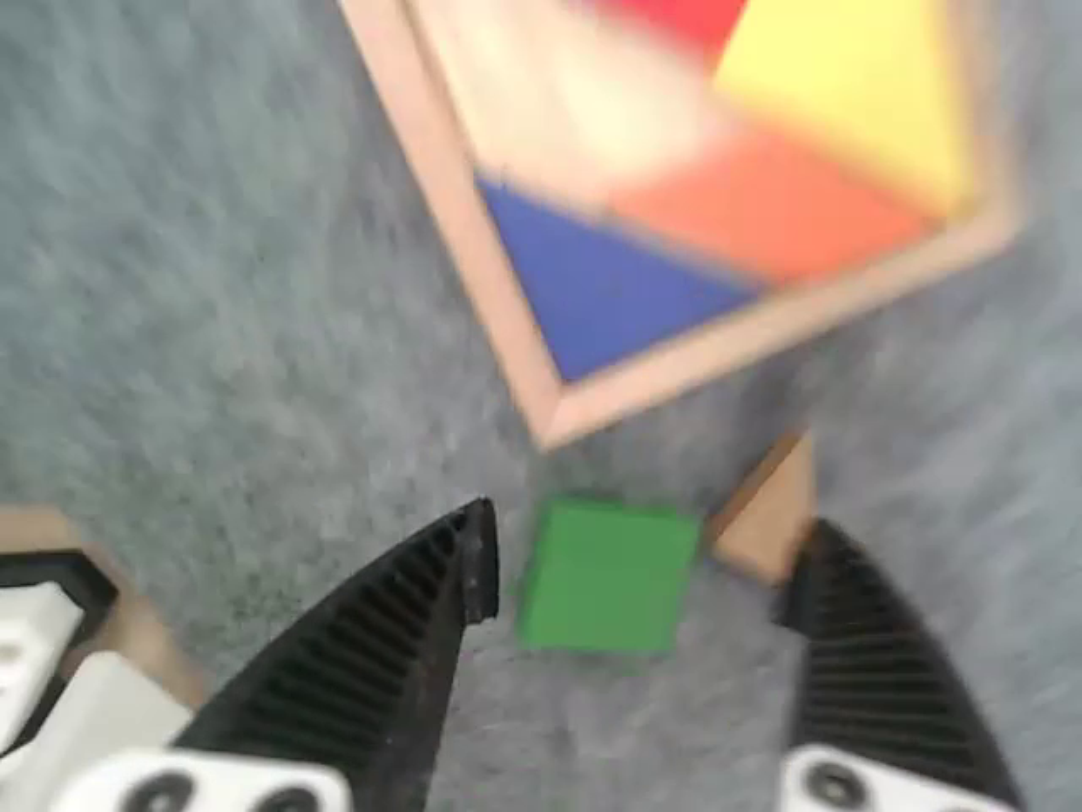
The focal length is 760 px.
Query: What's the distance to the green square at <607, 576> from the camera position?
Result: about 7 in
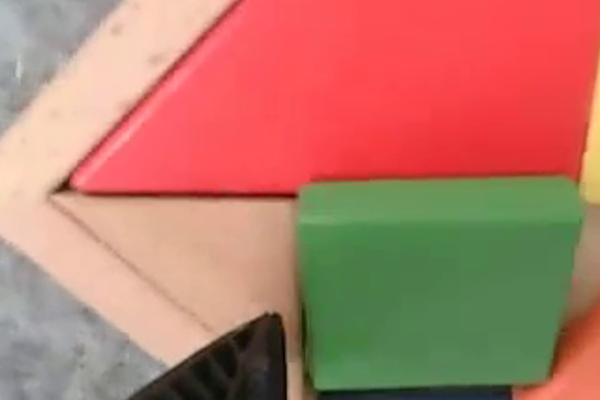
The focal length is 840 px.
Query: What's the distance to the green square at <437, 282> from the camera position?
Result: about 5 in
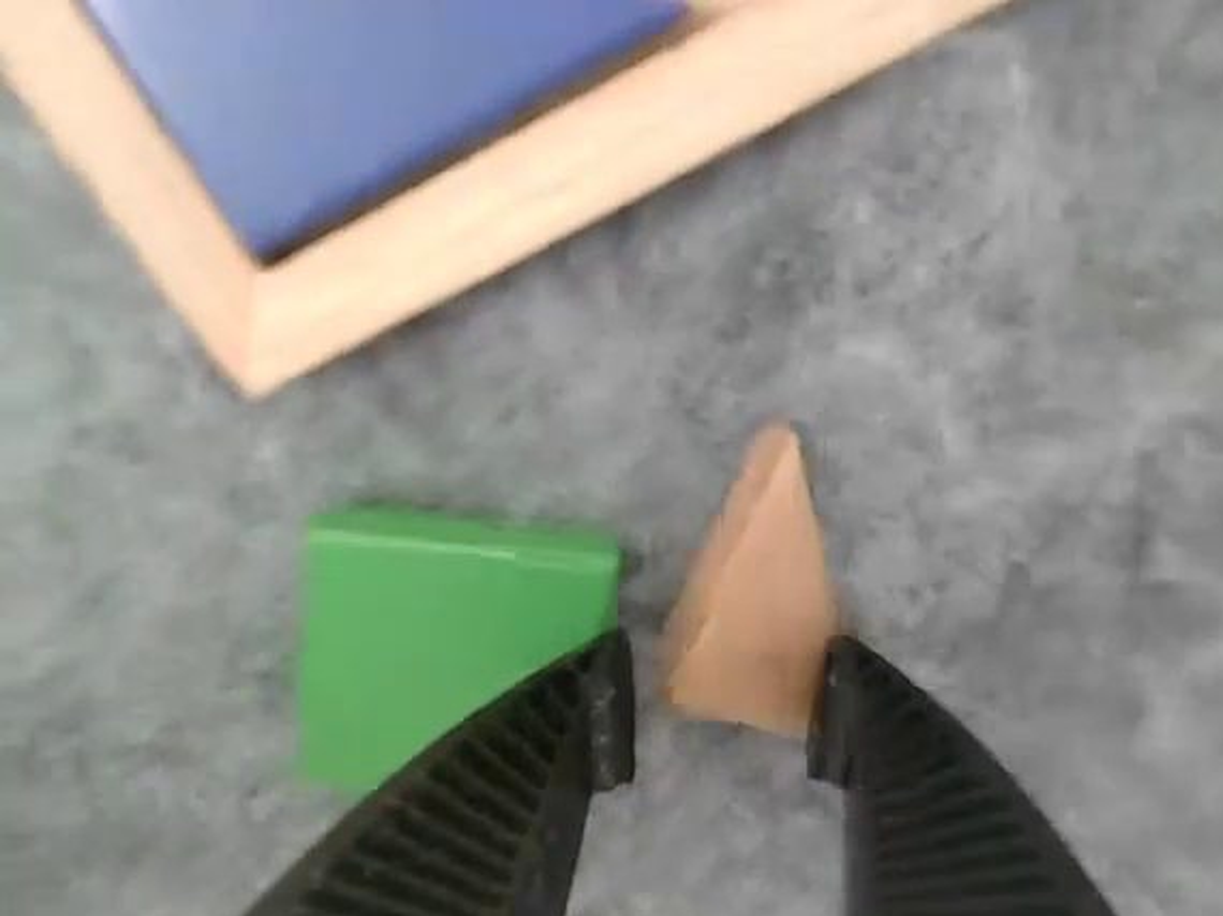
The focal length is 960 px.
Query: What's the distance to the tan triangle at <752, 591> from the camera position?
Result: about 5 in
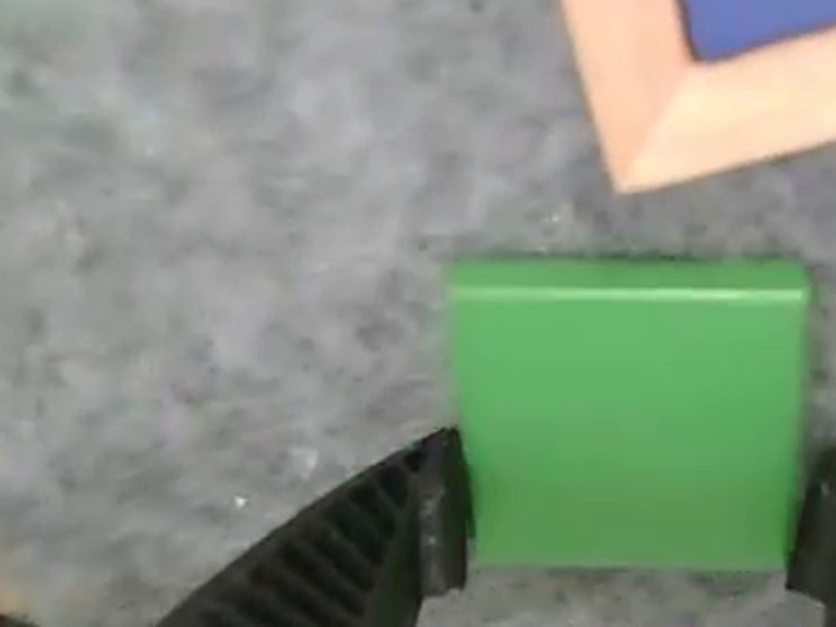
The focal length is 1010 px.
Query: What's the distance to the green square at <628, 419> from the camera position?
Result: about 5 in
